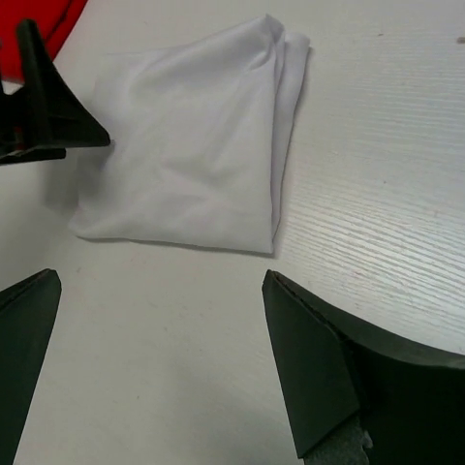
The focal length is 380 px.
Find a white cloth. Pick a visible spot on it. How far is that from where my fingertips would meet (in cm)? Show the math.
Where the fingertips would meet: pixel (160, 280), depth ≈ 14.9 cm
White cloth: pixel (197, 115), depth ≈ 36.2 cm
Ahead = object depth − fingertip depth = 36.2 − 14.9 = 21.3 cm
Right of the fingertips ≈ 2.6 cm
Down from the fingertips ≈ -13.4 cm
Straight-line distance = √(ahead² + right² + down²) = √(21.3² + 2.6² + (-13.4)²) = 25.3 cm
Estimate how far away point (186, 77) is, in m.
0.377
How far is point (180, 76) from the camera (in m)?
0.382
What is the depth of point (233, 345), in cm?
29.1
